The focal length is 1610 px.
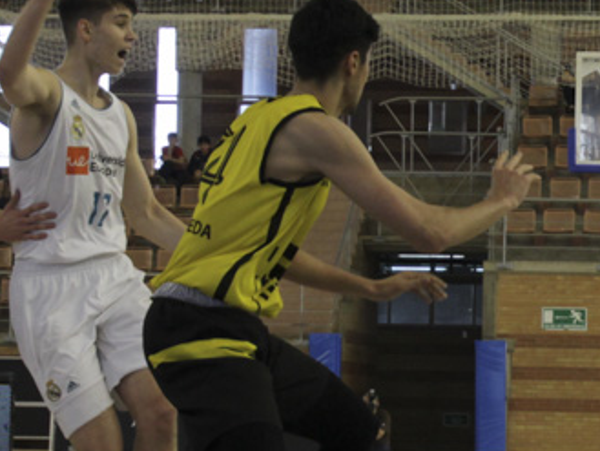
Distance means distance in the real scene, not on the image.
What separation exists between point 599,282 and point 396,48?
4.52m

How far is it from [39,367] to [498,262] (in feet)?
55.6

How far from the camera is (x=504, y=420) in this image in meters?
21.2

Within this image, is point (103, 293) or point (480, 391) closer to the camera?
point (103, 293)

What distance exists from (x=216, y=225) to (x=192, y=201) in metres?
18.3

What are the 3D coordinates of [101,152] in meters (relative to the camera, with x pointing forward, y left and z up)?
(5.51, 0.66, 0.25)

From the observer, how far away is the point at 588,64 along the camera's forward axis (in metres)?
20.1

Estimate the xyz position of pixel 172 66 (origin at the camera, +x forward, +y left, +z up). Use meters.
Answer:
(26.07, 2.01, 2.54)

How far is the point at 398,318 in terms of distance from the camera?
88.7 ft

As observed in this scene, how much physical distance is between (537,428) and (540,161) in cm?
398

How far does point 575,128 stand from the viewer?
66.7 feet

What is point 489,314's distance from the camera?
2172cm

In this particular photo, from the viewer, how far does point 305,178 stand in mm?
4289

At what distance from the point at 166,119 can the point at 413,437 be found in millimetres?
7379

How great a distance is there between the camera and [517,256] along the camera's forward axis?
874 inches

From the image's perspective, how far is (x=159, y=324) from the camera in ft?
14.2

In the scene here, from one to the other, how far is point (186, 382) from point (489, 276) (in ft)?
58.2

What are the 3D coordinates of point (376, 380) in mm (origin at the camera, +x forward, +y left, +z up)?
(25410, -1215, -2439)

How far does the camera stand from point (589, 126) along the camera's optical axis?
2014 cm
